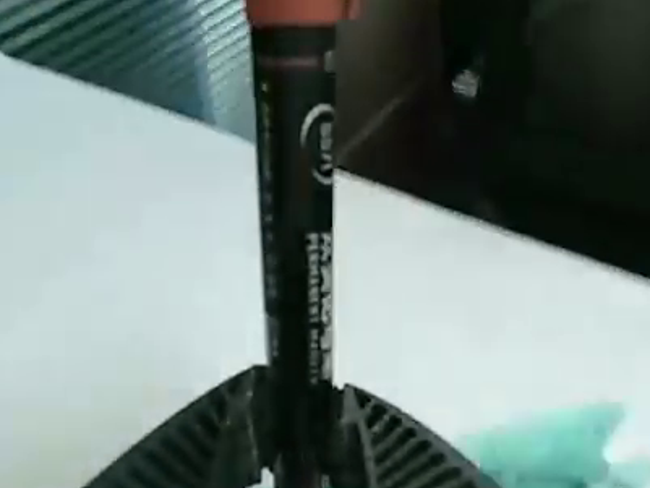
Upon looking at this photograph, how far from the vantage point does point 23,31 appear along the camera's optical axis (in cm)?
80.1

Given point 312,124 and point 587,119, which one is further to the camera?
point 587,119

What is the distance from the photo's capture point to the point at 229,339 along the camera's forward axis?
1.391ft

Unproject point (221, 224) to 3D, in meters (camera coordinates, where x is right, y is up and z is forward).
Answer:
(-0.070, 0.013, 0.494)

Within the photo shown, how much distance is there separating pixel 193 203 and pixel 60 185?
0.321ft

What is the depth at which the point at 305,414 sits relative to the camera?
0.129 metres

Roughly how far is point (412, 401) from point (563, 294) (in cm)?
12.4

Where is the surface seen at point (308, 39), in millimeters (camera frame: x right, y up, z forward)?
(-2, 29, 105)

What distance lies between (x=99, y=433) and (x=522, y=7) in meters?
0.533

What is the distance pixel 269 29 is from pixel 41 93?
559 millimetres

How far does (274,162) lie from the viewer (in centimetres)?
11.3

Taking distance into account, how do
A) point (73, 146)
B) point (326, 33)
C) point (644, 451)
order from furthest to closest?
1. point (73, 146)
2. point (644, 451)
3. point (326, 33)

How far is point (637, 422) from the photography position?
0.380 metres

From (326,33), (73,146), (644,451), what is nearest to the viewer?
(326,33)

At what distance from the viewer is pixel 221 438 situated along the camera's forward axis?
0.109m

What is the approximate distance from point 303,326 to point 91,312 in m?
0.346

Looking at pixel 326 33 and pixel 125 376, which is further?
pixel 125 376

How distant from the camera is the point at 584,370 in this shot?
0.404 m

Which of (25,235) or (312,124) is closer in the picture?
(312,124)

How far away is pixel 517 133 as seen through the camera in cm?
74.6

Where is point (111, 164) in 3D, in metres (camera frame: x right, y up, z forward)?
(-0.156, 0.058, 0.543)

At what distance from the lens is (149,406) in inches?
15.45

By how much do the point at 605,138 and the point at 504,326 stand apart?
35.5 centimetres
